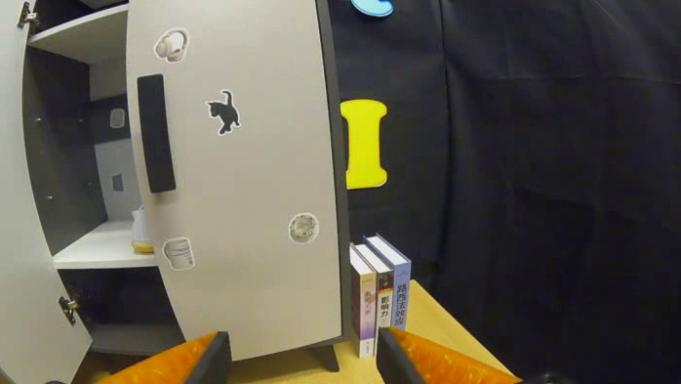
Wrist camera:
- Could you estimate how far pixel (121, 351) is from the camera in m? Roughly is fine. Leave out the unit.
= 0.38
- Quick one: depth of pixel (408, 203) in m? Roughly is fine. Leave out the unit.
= 1.11
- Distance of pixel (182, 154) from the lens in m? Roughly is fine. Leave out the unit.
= 0.35
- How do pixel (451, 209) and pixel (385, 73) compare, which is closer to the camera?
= pixel (385, 73)
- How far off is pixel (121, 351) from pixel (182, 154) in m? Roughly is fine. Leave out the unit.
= 0.43
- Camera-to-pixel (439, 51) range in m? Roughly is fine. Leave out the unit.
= 1.03
